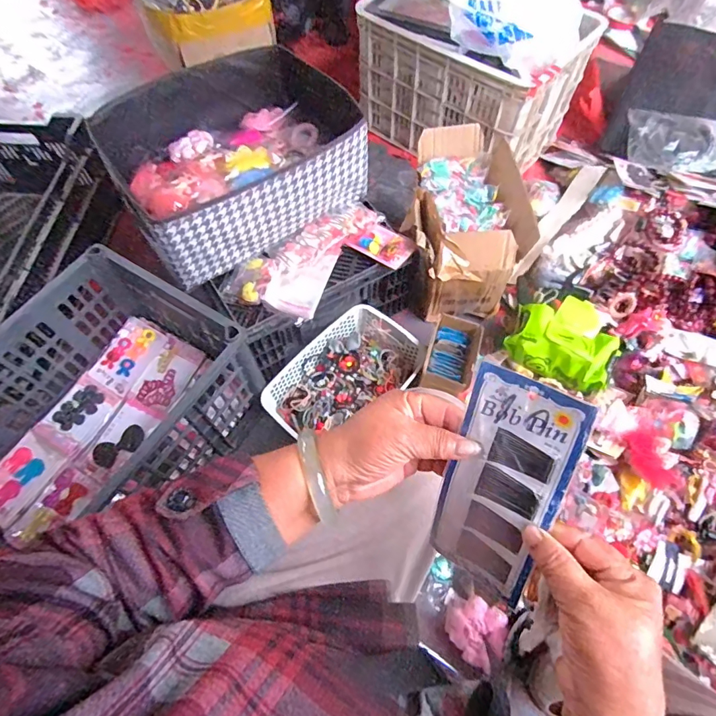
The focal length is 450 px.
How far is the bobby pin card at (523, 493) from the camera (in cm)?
32.3
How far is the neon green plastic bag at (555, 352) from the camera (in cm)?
90.5
